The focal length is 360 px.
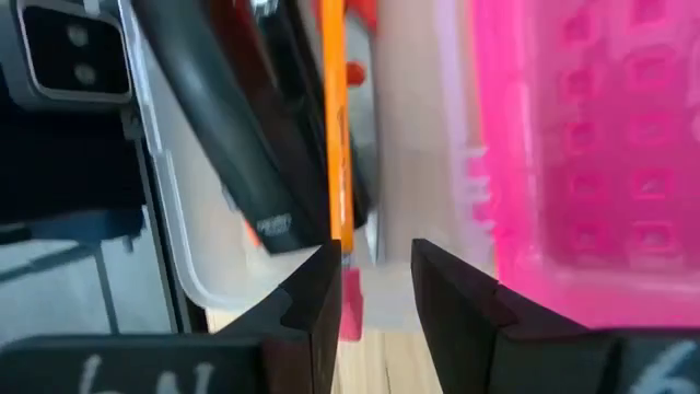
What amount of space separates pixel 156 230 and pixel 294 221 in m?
0.136

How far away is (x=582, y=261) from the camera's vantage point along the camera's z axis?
0.119m

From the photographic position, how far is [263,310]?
2.50 inches

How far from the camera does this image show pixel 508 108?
0.393ft

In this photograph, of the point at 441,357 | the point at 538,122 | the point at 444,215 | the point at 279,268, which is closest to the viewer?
the point at 441,357

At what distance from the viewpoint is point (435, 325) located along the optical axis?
0.089 m

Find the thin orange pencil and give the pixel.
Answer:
(333, 130)

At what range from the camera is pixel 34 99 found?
0.533 feet

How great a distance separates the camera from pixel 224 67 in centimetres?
11.4

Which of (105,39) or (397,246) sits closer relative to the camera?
(397,246)

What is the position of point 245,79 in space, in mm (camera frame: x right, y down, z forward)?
(-35, -40, 118)

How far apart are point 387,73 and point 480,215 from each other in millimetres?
65

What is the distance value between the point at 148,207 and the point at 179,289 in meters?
0.056

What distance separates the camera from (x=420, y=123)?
0.137 metres

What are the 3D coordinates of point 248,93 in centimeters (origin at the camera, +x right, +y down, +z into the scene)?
(-3.4, -3.5, 11.9)

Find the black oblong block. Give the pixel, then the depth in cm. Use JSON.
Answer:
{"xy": [263, 164], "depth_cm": 12.6}

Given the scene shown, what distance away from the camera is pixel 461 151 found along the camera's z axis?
0.433ft

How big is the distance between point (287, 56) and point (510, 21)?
0.078 m

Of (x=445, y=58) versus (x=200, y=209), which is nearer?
(x=445, y=58)
